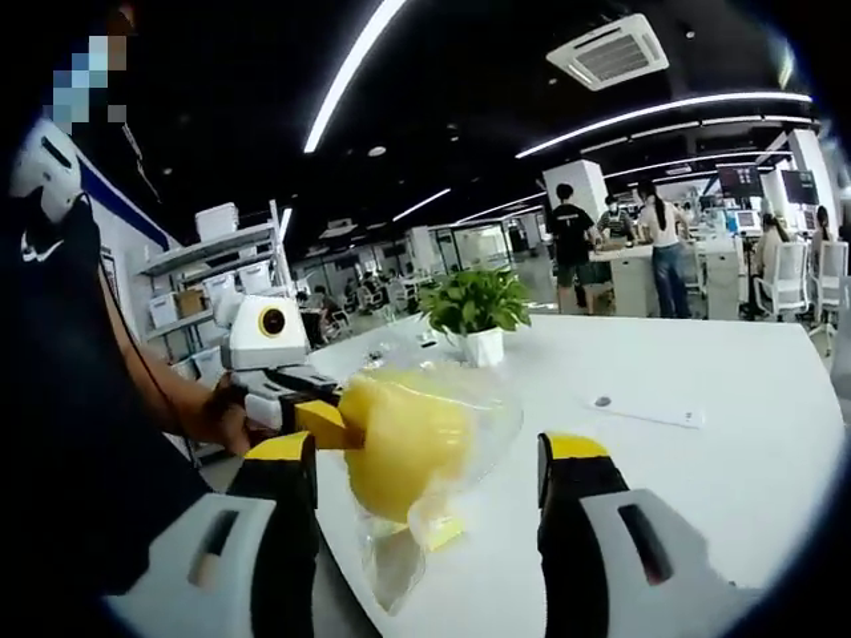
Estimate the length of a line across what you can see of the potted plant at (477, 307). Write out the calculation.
Actual span: about 27.4 cm
Edges: (453, 334), (511, 272)
Span in pixels = sqrt((511 - 453)^2 + (334 - 272)^2) = 85 px
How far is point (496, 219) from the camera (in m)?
5.945
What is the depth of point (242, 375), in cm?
18.0
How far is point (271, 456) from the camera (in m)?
0.080
